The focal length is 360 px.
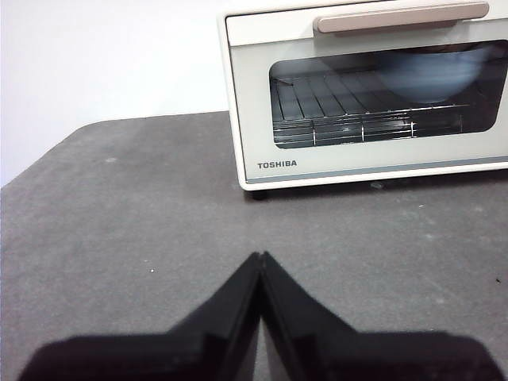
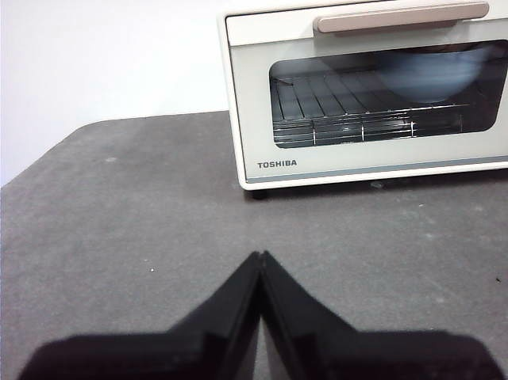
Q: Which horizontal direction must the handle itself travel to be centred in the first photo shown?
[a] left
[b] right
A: a
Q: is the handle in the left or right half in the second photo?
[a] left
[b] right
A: b
